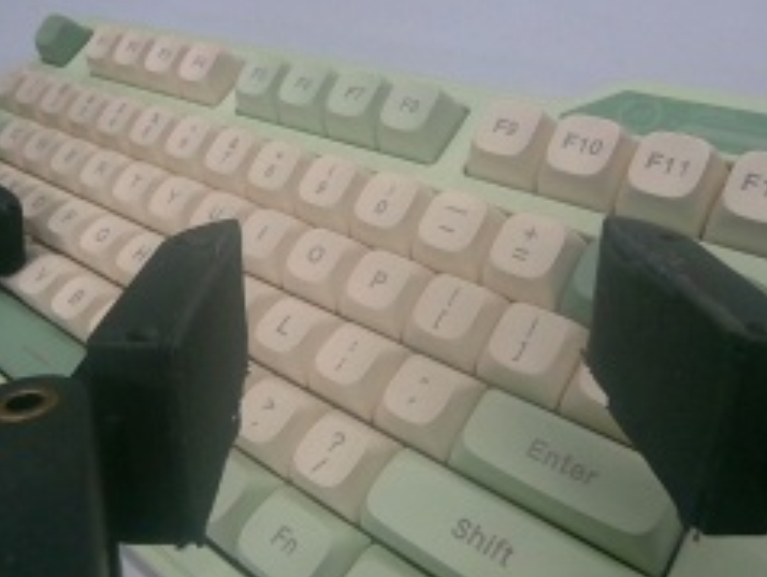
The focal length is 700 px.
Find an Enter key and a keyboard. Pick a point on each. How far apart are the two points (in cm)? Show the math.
Enter key: at (549, 462), depth ≈ 12.4 cm
Keyboard: at (443, 523), depth ≈ 12.4 cm
Difference in the image plane ≈ 2.2 cm
Depth difference = 12.4 - 12.4 = 0.0 cm
Distance = √(difference in the image plane² + depth difference²) = √(2.2² + 0.0²) = 2.2 cm
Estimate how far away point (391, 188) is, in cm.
16.8
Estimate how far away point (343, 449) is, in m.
0.138
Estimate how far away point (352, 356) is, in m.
0.149
